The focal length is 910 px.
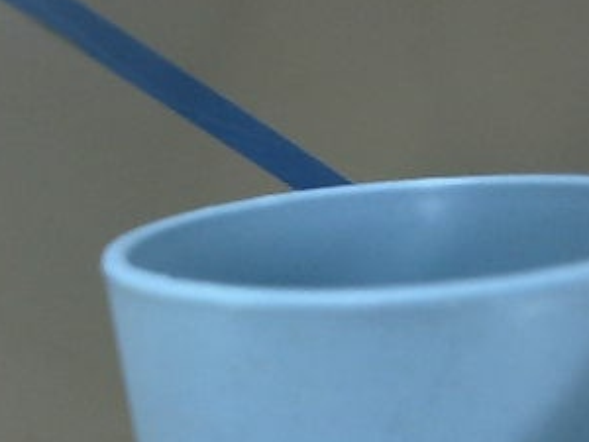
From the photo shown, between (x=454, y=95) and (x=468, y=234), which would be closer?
(x=468, y=234)

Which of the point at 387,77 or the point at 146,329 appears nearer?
the point at 146,329

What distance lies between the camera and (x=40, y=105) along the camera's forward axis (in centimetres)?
22.5

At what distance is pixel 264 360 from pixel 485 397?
2.7 cm

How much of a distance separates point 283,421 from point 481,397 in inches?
0.93

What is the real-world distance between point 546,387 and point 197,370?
0.04m

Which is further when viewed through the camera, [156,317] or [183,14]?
[183,14]

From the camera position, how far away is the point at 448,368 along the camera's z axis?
0.336 feet

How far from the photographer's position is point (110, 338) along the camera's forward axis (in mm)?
224

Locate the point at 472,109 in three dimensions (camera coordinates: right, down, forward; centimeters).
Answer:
(4.9, -3.1, 24.8)

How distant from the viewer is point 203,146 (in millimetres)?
232

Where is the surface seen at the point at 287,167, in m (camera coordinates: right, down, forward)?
(-0.002, -0.014, 0.236)

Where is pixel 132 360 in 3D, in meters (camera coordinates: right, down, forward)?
(-0.022, 0.019, 0.124)

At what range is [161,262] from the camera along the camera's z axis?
0.16 meters

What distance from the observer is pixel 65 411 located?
221 millimetres

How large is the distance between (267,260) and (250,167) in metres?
0.07

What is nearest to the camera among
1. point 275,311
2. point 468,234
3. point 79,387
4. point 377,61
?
point 275,311

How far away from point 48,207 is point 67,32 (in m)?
0.04

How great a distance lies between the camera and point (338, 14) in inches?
9.51

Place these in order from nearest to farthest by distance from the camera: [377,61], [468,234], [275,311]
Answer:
[275,311] → [468,234] → [377,61]

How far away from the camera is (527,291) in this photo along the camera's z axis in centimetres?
10.8

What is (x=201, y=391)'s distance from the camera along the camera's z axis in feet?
0.37

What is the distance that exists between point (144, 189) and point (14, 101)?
1.43 inches
